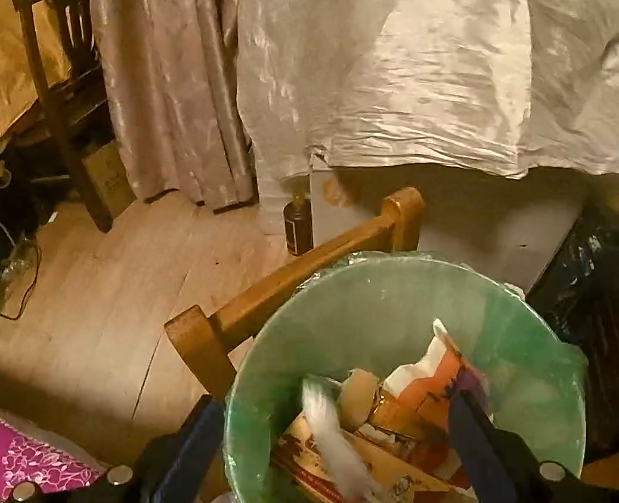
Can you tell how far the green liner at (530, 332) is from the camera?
Depth: 0.243m.

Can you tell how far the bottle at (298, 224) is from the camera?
Depth: 0.947m.

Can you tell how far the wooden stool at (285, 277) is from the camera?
Depth: 0.287m.

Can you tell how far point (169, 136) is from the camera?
Depth: 1.089m.

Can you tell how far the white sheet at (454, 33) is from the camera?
Depth: 0.284m.

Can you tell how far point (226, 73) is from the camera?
Depth: 0.931m.

